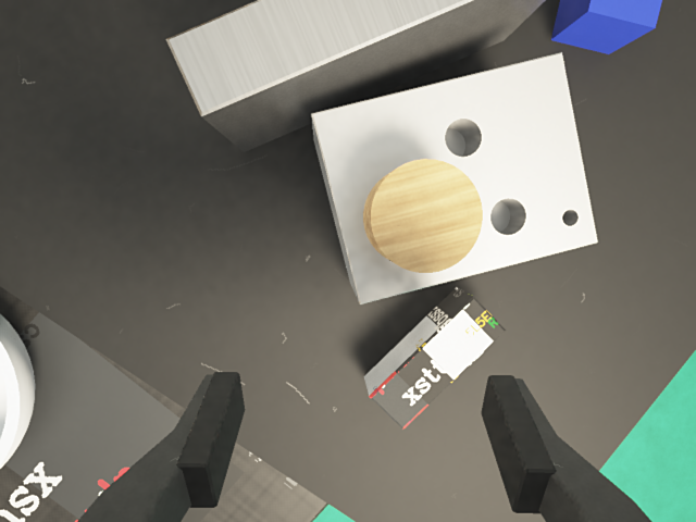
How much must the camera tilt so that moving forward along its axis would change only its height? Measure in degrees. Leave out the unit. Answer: 7
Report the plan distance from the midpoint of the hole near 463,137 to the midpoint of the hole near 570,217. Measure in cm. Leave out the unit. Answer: 4.5
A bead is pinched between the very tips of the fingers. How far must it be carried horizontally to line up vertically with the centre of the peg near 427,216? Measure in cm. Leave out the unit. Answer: 5.1
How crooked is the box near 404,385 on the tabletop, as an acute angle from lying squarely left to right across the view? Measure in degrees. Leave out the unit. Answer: 44
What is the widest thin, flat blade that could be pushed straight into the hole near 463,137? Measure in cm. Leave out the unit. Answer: 1.2
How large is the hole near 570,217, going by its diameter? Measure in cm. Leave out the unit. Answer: 0.6
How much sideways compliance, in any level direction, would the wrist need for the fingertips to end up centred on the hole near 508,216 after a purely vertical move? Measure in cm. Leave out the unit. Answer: 7.0
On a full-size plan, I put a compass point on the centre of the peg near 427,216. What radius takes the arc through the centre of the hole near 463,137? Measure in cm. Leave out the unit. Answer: 3.0
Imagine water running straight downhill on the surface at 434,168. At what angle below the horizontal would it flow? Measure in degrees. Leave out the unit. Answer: 0
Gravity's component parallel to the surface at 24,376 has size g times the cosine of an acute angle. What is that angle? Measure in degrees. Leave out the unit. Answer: 7
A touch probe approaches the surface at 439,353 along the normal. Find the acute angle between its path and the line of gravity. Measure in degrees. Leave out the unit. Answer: 0
